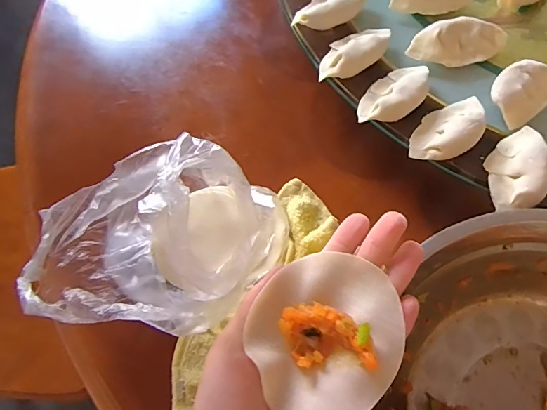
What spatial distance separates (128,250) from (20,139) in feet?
0.611

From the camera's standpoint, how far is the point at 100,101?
0.418 metres

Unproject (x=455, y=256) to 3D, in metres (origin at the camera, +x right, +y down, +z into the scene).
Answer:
(0.118, 0.033, 0.257)

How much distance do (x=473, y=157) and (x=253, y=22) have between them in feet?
0.913

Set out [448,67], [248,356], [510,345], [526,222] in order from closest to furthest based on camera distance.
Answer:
[248,356]
[526,222]
[510,345]
[448,67]

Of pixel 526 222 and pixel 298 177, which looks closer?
pixel 526 222

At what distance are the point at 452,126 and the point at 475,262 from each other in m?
0.099

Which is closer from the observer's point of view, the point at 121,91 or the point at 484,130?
the point at 484,130

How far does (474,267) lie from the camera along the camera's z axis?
270mm

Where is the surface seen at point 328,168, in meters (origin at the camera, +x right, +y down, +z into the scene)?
(0.048, -0.032, 0.356)

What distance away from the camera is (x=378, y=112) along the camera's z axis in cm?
30.8

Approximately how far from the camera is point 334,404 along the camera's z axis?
0.186 m

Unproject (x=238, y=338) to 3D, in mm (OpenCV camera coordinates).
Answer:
(-17, 65, 203)

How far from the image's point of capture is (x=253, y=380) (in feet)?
0.630

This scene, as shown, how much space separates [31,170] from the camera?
40.8 centimetres

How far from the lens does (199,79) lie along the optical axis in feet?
1.369

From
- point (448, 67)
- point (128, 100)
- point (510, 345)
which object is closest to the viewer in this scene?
point (510, 345)

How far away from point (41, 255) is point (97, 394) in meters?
0.110

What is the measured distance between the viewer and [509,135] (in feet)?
0.961

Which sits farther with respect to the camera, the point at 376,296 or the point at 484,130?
the point at 484,130

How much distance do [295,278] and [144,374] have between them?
0.169 metres

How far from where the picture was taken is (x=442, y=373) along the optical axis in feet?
0.925

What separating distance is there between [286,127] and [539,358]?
269 millimetres
